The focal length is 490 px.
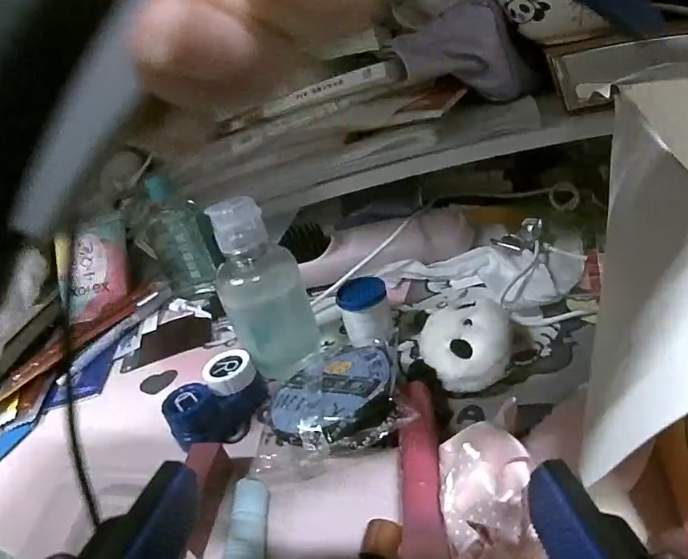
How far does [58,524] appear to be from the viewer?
0.217 meters

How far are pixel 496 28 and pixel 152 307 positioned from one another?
37.2 cm

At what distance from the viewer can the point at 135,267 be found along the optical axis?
0.443 m

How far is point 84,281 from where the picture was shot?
40.3 centimetres

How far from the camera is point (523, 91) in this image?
1.223 feet

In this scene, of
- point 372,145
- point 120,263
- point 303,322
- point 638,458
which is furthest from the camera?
point 120,263

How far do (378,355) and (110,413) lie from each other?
0.636ft

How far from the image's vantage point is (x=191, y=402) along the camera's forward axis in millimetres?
248

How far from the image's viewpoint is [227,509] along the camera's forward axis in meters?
0.206

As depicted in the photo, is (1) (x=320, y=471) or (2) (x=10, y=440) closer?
(1) (x=320, y=471)

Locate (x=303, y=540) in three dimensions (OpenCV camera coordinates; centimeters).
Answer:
(-1.8, 10.7, 18.3)

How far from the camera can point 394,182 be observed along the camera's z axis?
38.9cm

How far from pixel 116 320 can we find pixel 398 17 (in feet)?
1.316

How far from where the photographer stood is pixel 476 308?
244 mm

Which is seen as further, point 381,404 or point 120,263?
point 120,263

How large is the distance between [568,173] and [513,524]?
0.326m

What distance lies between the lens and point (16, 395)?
33.8 cm

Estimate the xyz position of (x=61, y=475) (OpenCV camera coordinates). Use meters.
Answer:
(-0.180, 0.117, 0.254)

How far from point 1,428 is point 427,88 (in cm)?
45.4

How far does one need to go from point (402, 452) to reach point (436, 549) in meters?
0.050

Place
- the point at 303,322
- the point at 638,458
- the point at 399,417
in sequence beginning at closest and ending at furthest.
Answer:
1. the point at 638,458
2. the point at 399,417
3. the point at 303,322

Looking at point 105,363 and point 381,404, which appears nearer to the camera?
point 381,404

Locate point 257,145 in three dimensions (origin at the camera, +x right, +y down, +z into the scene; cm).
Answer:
(-7.3, -11.4, 40.1)
